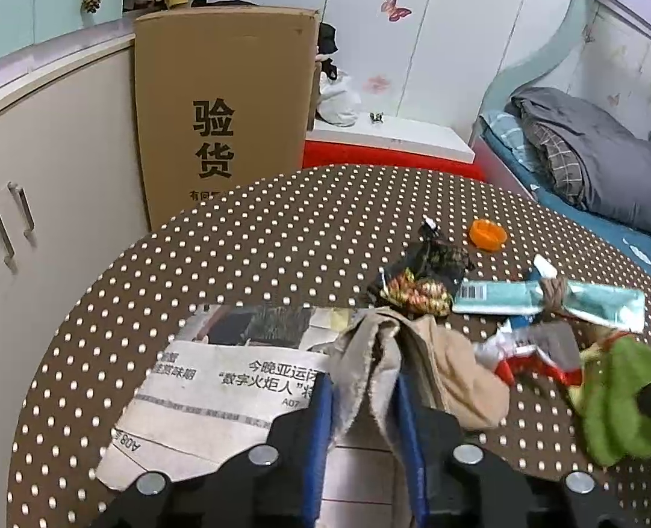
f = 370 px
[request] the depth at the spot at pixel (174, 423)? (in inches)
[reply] 4.9 in
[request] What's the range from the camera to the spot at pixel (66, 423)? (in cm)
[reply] 13.2 cm
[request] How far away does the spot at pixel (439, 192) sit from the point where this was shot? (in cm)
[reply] 34.2 cm
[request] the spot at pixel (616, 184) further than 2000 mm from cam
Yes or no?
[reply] No
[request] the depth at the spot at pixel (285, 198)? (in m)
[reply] 0.295 m
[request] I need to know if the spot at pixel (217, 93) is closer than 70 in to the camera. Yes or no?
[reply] Yes
